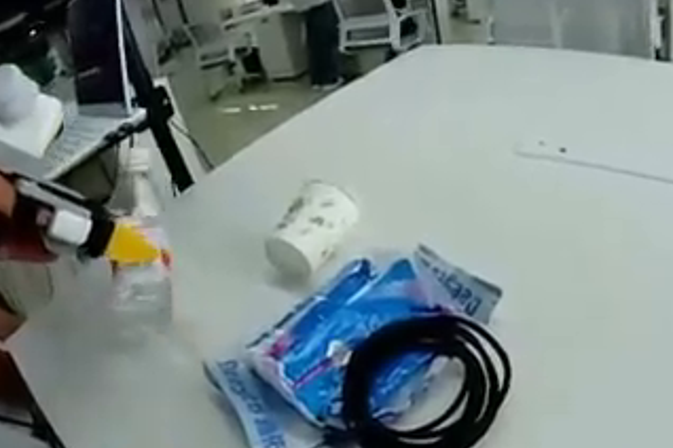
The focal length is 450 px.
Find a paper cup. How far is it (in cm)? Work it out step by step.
Pixel: (318, 220)
Endpoints: (279, 272), (340, 190)
Apparent size = √((340 - 279)² + (272 - 190)²) = 102 px
True size ≈ 9.7 cm
Distance from the camera = focal length × true size / apparent size = 450 × 9.7 / 102 = 42.8 cm
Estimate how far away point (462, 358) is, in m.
0.30
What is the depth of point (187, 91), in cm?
454.3
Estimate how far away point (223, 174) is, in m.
0.69
